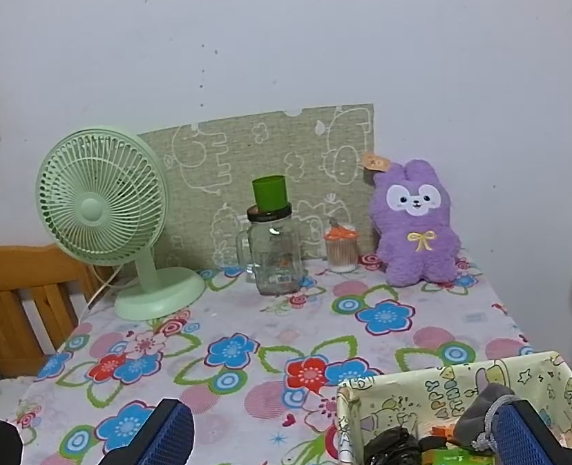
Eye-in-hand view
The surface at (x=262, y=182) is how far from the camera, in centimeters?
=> 65.2 centimeters.
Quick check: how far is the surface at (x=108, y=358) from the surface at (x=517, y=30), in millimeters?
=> 883 millimeters.
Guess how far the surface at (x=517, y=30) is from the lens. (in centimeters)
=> 63.7 centimeters.
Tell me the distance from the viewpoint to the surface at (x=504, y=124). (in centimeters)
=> 69.9 centimeters.
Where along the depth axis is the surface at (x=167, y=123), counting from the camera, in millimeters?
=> 757 millimeters.
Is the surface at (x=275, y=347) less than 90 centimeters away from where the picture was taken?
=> Yes.
